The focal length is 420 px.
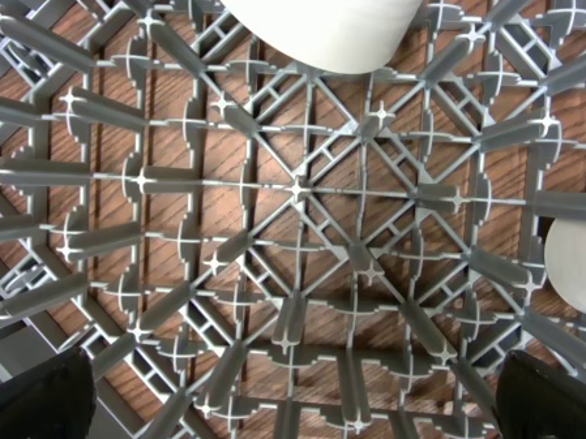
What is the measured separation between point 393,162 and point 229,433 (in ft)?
0.723

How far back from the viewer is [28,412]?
2.87 inches

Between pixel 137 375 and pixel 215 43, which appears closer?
pixel 215 43

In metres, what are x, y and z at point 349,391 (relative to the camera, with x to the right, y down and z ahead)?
(0.031, 0.094, 0.232)

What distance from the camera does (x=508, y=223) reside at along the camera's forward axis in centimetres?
27.7

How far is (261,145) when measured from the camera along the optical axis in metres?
0.280

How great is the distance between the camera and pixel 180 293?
265 mm

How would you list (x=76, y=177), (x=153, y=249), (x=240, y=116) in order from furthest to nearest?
(x=153, y=249), (x=76, y=177), (x=240, y=116)

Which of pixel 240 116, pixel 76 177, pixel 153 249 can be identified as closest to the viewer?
pixel 240 116

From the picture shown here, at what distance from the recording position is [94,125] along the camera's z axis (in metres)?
0.292

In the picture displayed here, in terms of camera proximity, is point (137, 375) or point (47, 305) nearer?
point (47, 305)

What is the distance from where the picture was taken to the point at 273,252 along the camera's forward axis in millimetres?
284

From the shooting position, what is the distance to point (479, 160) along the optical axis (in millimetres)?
263

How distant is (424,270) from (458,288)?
2.4cm

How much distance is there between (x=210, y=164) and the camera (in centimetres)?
28.7

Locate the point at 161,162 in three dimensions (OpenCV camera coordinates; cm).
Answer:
(-9.0, -3.9, 28.8)

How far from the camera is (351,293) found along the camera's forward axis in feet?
0.900

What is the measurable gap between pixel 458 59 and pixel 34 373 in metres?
0.210

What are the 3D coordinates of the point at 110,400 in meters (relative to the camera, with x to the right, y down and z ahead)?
(-0.130, 0.129, 0.301)

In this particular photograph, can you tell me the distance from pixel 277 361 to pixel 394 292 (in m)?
0.088

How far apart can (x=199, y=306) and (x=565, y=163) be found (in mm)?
258

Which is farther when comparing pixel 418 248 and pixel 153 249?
pixel 153 249

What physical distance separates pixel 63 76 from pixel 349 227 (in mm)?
217
